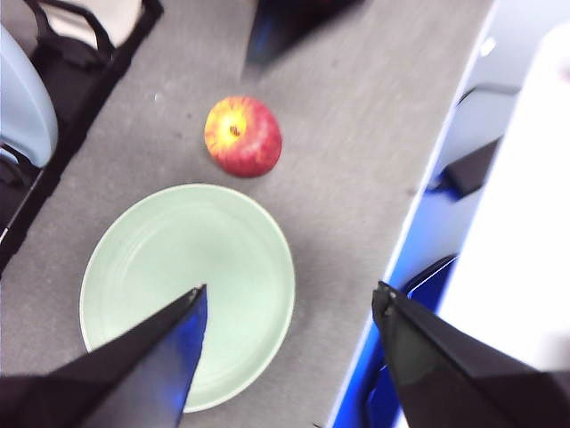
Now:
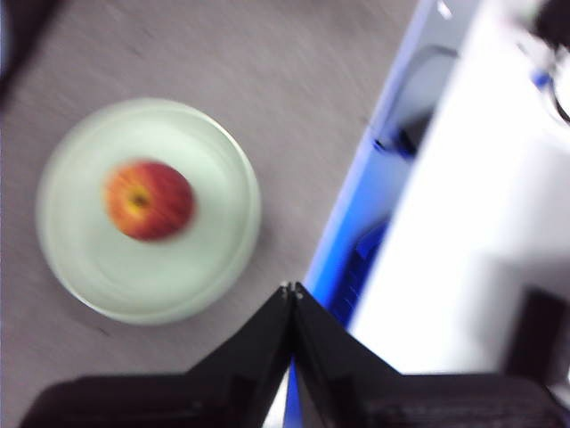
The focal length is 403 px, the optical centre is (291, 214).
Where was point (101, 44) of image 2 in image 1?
[139, 124]
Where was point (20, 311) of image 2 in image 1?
hidden
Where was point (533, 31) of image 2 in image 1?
out of view
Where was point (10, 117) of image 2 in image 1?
[53, 200]
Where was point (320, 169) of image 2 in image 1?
[359, 241]
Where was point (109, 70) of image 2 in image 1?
[146, 150]
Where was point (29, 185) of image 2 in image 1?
[71, 266]
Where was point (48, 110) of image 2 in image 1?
[89, 191]
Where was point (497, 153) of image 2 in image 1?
[556, 217]
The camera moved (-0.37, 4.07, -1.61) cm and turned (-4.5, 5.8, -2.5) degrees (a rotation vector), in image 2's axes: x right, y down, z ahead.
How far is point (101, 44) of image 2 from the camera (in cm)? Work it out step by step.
Same point in image 1: (139, 124)
Lens distortion: small
With the camera's turn undone = (139, 124) rotated by (4.5, -5.8, 2.5) degrees = (91, 77)
Shift in y = 77 − 44 = 33 px
Pixels from centre = 77 − 214 = -137 px
Depth = (focal length × move down − pixels from centre × move ahead) / shift = (403 × 4.07 − (-137) × (-1.61)) / 33 = (1640.21 − 220.57) / 33 = 1419.64 / 33 = 43.0 cm
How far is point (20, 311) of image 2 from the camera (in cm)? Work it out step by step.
Same point in image 1: hidden, so can't triangulate
Depth ≈ 38.6 cm
